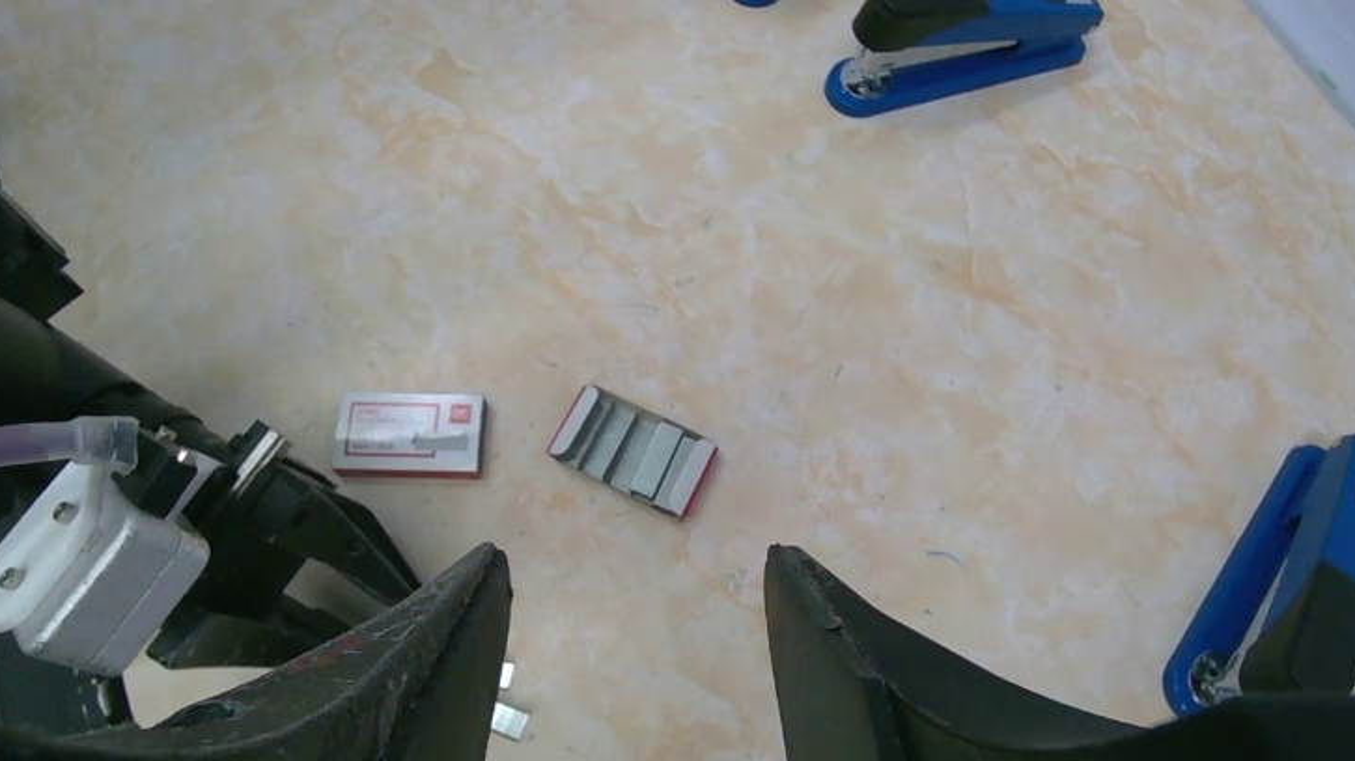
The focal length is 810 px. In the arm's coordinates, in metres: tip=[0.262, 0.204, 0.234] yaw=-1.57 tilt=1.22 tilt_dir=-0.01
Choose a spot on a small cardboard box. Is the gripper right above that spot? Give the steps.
Small cardboard box: at (411, 433)
Spot straight below the gripper: (629, 670)
Error right in the image ≈ -0.104 m
Error up in the image ≈ 0.105 m
Image right, in the arm's axes = (cos(yaw), sin(yaw)) = (cos(-1.57), sin(-1.57)) = (0.001, -1.000)
Image up, in the arm's axes = (-sin(yaw), cos(yaw)) = (1.000, 0.001)
Move = error right × image right + error up × image up = -0.104 × (0.001, -1.000) + 0.105 × (1.000, 0.001) = (0.105, 0.104) m
Target = tip + move = (0.262, 0.204) + (0.105, 0.104) = (0.367, 0.308) m
Distance to move = √(0.105² + 0.104²) = 0.148 m
Lined up (within 0.02 m)? 0.148 ≥ 0.02, so no
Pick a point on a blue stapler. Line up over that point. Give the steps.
Blue stapler: at (1273, 638)
Spot straight below the gripper: (629, 670)
Error right in the image ≈ 0.253 m
Error up in the image ≈ 0.008 m
Image right, in the arm's axes = (cos(yaw), sin(yaw)) = (cos(-1.57), sin(-1.57)) = (0.001, -1.000)
Image up, in the arm's axes = (-sin(yaw), cos(yaw)) = (1.000, 0.001)
Move = error right × image right + error up × image up = 0.253 × (0.001, -1.000) + 0.008 × (1.000, 0.001) = (0.008, -0.253) m
Target = tip + move = (0.262, 0.204) + (0.008, -0.253) = (0.270, -0.049) m
Distance to move = √(0.008² + (-0.253)²) = 0.253 m
Lined up before the move (within 0.02 m)? 0.253 ≥ 0.02, so no
